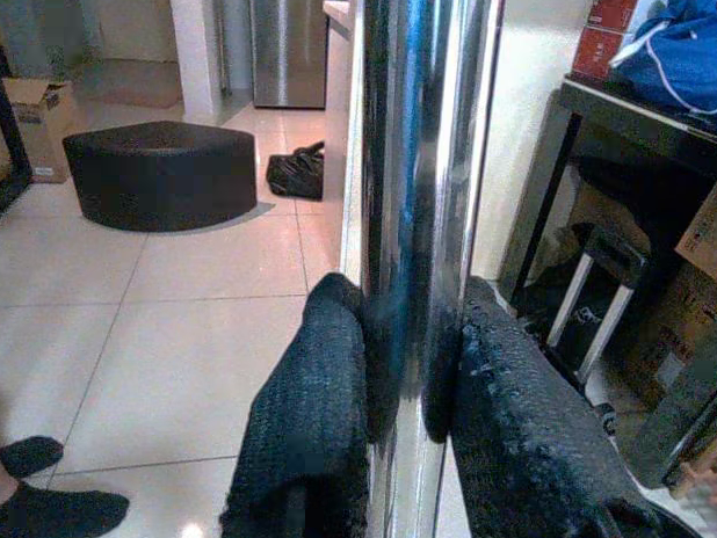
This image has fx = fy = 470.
Question: Length of the straight line joining the surface at (556, 385) and the chrome pole @ (412, 223)? Answer in a sentence.
Answer: Taking depth into account, the surface at (556, 385) and the chrome pole @ (412, 223) are 3.1 centimetres apart.

Question: Checking: how far is the surface at (591, 291) from the surface at (425, 327)? Answer in a sentence.
Answer: The Euclidean distance from the surface at (591, 291) to the surface at (425, 327) measures 107.9 centimetres.

Question: Find the distance between the chrome pole @ (412, 223) and the camera. Answer in a sentence.
Answer: As far as I can tell, the chrome pole @ (412, 223) is 7.1 centimetres from the camera.

Question: Looking from the camera, how much further away is the surface at (342, 73) than the surface at (591, 291)? Answer in a sentence.
Answer: Measured from the camera, the surface at (342, 73) sits behind the surface at (591, 291) by 15.9 centimetres.

Question: What's the depth to the surface at (679, 15)? Answer in a sentence.
Answer: In this image, the depth of the surface at (679, 15) is roughly 87.8 centimetres.

